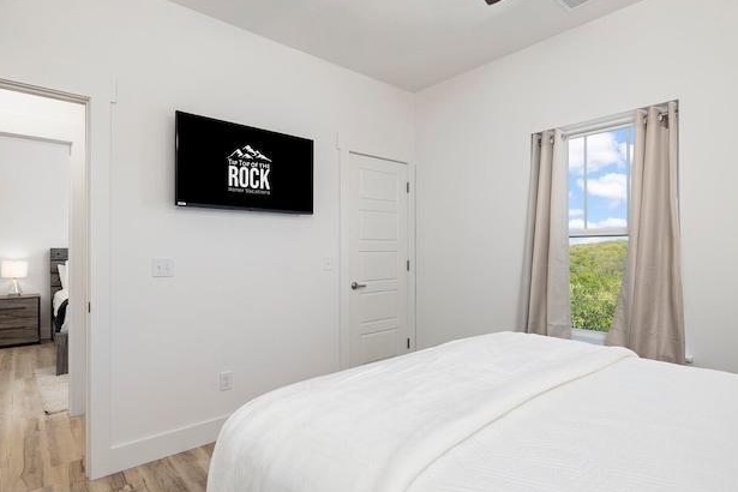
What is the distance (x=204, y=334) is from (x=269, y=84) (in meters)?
1.80

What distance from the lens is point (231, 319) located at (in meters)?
2.78

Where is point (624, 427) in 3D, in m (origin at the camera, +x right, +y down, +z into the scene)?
(0.66, 0.47, 1.08)

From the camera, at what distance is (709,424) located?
1.11 m

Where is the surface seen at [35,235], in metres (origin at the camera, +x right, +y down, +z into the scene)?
(-4.50, -0.14, 5.60)

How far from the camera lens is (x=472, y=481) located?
2.72 ft

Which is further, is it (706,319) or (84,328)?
(84,328)

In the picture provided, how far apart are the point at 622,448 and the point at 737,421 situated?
17.5 inches

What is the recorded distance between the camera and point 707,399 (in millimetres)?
1301

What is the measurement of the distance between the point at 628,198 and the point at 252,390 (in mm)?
2852

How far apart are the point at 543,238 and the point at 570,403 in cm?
192

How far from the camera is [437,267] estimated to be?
3.76 metres

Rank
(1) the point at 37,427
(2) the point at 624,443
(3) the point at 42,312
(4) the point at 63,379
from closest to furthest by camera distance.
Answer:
(2) the point at 624,443
(1) the point at 37,427
(4) the point at 63,379
(3) the point at 42,312

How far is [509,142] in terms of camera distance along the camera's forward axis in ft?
10.6

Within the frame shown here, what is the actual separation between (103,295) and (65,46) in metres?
1.35

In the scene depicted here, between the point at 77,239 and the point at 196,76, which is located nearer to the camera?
the point at 196,76

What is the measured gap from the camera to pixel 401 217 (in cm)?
389

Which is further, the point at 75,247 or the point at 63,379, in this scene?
the point at 63,379

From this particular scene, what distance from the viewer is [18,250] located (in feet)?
18.0

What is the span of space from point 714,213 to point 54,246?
7159 millimetres

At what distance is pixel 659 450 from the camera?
96cm

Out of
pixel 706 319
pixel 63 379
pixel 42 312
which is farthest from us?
pixel 42 312

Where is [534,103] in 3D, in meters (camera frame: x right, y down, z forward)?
(1.24, -1.06, 3.09)
